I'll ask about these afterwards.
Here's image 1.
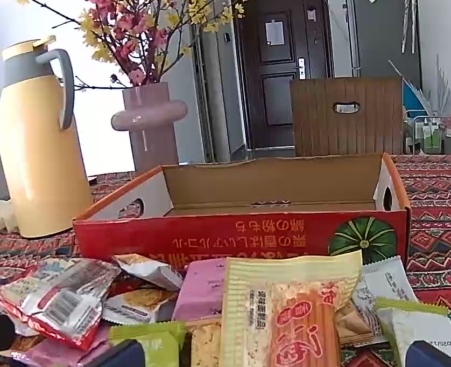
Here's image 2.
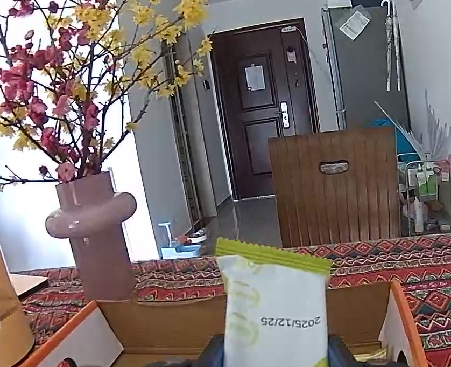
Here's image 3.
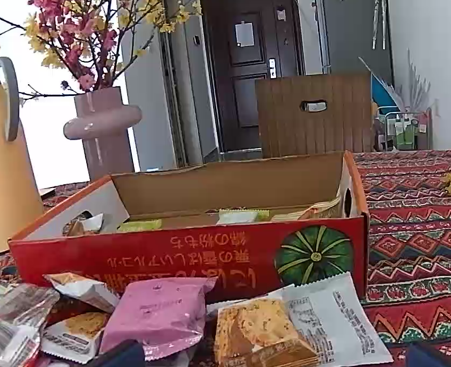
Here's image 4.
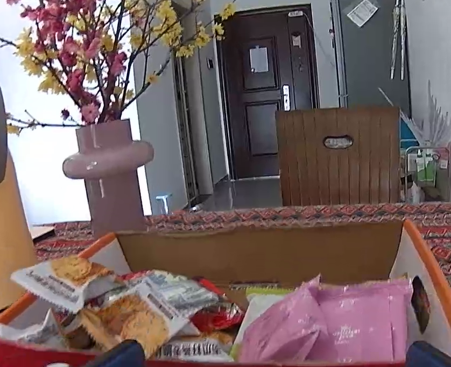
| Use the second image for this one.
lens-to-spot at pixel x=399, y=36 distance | 272 cm |
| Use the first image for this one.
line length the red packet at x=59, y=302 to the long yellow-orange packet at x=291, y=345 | 17 cm |
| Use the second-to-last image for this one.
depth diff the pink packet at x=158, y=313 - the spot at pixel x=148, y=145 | -306 cm |
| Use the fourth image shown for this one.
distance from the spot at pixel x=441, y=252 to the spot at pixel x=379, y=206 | 23 cm |
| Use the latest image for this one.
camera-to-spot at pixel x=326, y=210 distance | 68 cm |
